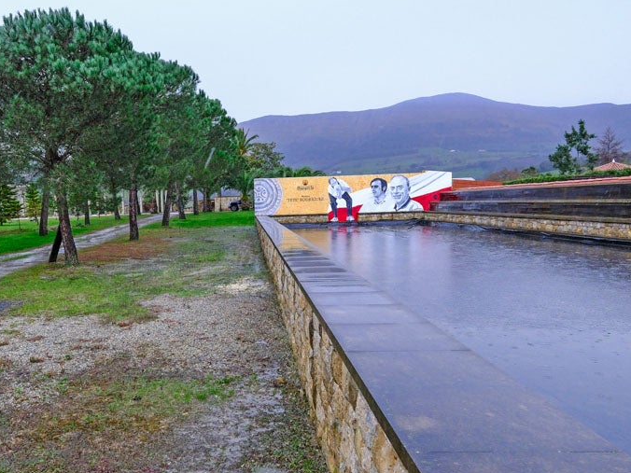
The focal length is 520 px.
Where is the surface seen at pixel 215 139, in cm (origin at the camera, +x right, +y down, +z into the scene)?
(-707, -665, 3576)

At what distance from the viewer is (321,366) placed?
410 centimetres

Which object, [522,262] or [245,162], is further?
[245,162]

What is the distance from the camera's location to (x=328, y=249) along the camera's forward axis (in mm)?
15854

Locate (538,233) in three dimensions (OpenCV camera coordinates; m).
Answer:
(7.07, -0.02, 19.86)

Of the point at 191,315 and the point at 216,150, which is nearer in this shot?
the point at 191,315

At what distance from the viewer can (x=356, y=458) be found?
286cm

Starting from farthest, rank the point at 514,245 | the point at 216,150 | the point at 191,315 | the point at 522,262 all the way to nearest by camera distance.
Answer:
the point at 216,150, the point at 514,245, the point at 522,262, the point at 191,315

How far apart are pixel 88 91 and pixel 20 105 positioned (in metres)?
1.75

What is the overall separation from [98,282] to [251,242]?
11.0m

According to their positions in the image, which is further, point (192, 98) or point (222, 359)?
point (192, 98)

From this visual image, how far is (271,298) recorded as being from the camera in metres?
10.0

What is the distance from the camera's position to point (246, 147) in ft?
205

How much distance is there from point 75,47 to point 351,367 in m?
13.3

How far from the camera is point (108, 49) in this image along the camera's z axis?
44.6 feet

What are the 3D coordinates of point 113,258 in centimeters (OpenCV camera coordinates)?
(-697, 75, 1699)

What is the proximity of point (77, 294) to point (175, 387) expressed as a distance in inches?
251

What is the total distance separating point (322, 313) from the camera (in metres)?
4.16

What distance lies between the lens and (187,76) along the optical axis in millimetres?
28986

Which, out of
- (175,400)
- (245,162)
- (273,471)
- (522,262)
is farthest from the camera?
(245,162)

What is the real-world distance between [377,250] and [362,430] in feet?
43.1

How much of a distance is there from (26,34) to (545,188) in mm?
20658

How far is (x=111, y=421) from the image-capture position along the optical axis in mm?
4306
